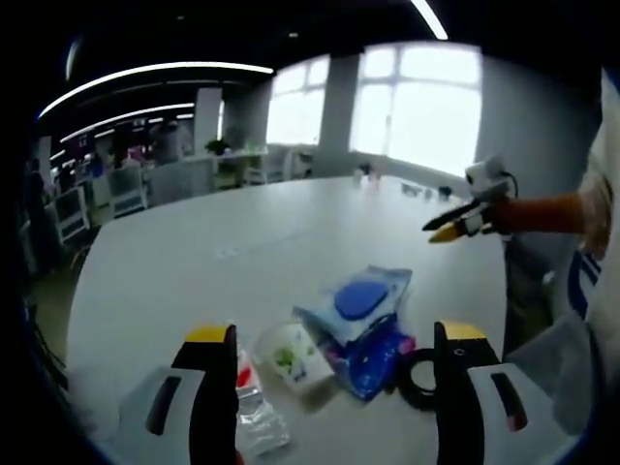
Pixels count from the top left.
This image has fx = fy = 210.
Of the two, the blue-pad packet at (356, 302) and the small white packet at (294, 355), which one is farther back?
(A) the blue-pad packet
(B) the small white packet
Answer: (A)
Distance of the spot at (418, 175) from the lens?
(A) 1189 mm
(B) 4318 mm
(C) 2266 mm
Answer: (C)
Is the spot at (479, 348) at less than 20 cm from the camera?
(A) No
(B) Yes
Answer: (B)
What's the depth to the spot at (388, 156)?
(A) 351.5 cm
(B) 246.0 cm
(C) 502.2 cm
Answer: (B)
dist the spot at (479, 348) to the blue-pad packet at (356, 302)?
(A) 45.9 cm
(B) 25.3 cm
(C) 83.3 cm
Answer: (B)
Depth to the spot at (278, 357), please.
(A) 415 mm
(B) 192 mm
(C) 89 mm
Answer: (B)
